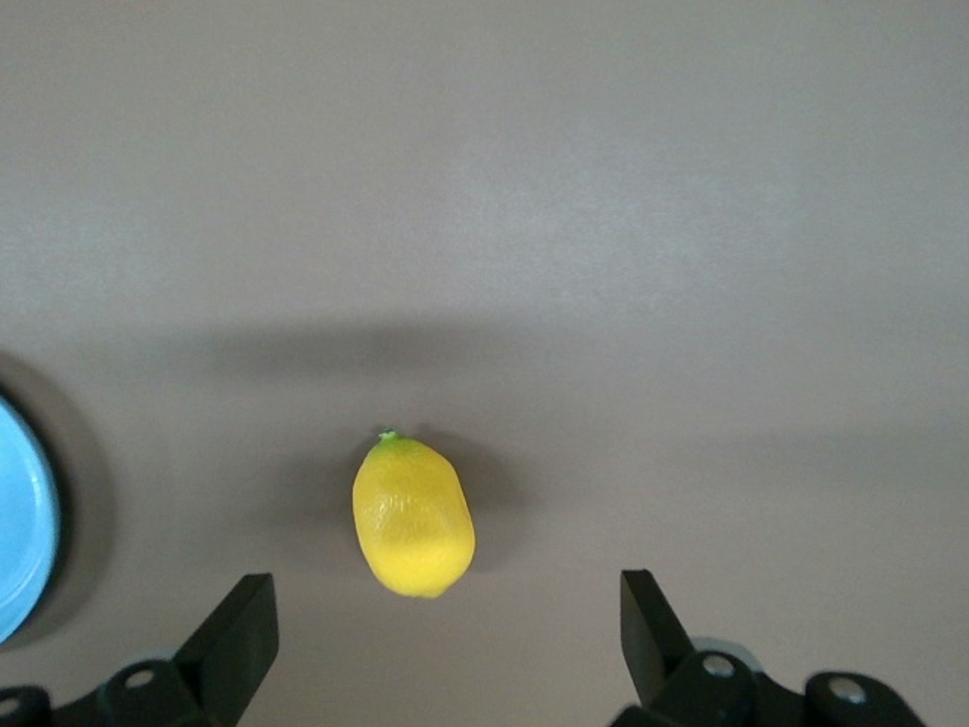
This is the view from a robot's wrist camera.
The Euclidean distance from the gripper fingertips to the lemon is 13.7 cm.
